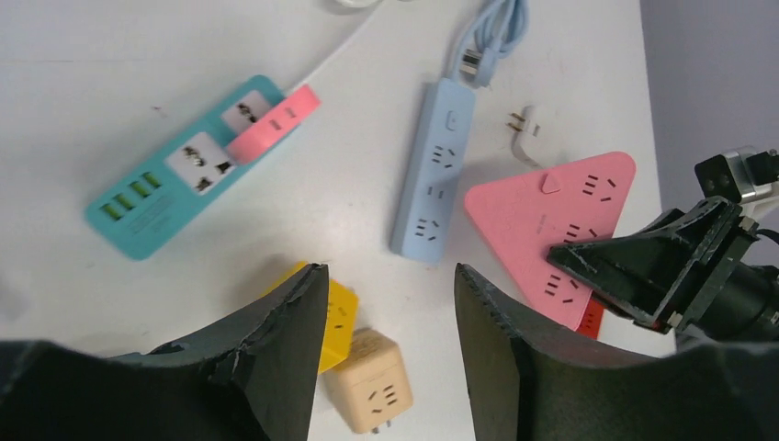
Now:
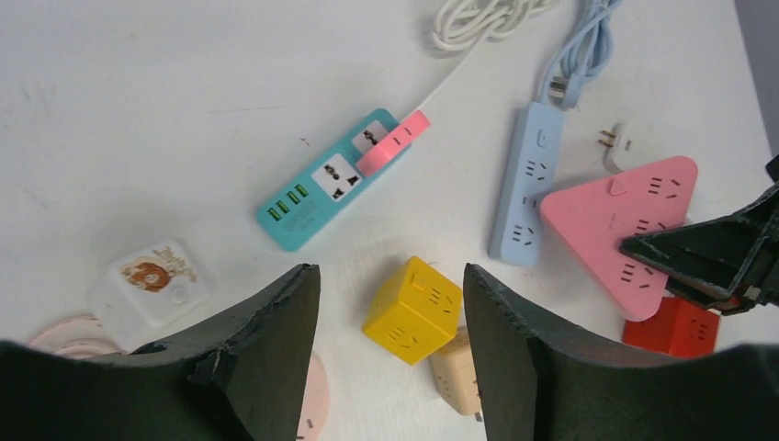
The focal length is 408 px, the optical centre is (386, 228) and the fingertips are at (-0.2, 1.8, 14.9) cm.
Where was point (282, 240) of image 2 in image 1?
[125, 245]
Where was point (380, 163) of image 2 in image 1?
[257, 151]
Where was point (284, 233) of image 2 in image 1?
[127, 237]
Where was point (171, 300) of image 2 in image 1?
out of view
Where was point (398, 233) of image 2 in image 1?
[282, 228]
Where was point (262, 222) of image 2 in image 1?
[94, 223]
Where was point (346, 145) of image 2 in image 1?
[215, 121]
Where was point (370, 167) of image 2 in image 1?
[245, 155]
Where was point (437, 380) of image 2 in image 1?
[331, 393]
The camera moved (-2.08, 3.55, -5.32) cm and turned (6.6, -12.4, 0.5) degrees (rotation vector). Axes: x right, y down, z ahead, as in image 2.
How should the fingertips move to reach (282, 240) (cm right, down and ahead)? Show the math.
Match in image 1: (125, 245)
Lens distortion: small
Without the rotation = (125, 245) rotated by (-6.6, 12.4, -0.5) degrees = (234, 290)
Shift in y = 290 - 240 = 50 px
Pixels from centre = 290 - 228 = 62 px
Depth = (focal length * move down - pixels from centre * move ahead) / shift = (408 * 3.55 - 62 * (-5.32)) / 50 = (1448.4 - (-329.84)) / 50 = 1778.24 / 50 = 35.6 cm
Right of the camera = (x - centre x) * depth / focal length = (282 - 386) * 35.6 / 408 = -9.1 cm
Down from the camera = (y - centre y) * depth / focal length = (240 - 228) * 35.6 / 408 = 1.0 cm
From the fingertips = (right, down, depth) - fingertips = (-9.1, 1.0, 35.6) - (-0.2, 1.8, 14.9) = (-8.9, -0.8, 20.7) cm
Would closing now pinch that exact spot? no
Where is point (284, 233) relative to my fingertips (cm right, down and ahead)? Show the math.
Match in image 1: (127, 237)
Lens distortion: small
Without the rotation = (127, 237) rotated by (-6.6, 12.4, -0.5) degrees = (236, 283)
Shift in y = 283 - 233 = 50 px
Pixels from centre = 283 - 228 = 55 px
Depth = (focal length * move down - pixels from centre * move ahead) / shift = (408 * 3.55 - 55 * (-5.32)) / 50 = (1448.4 - (-292.6)) / 50 = 1741 / 50 = 34.8 cm
Right of the camera = (x - centre x) * depth / focal length = (284 - 386) * 34.8 / 408 = -8.7 cm
Down from the camera = (y - centre y) * depth / focal length = (233 - 228) * 34.8 / 408 = 0.4 cm
From the fingertips = (right, down, depth) - fingertips = (-8.7, 0.4, 34.8) - (-0.2, 1.8, 14.9) = (-8.5, -1.4, 19.9) cm
Would closing now pinch that exact spot? no
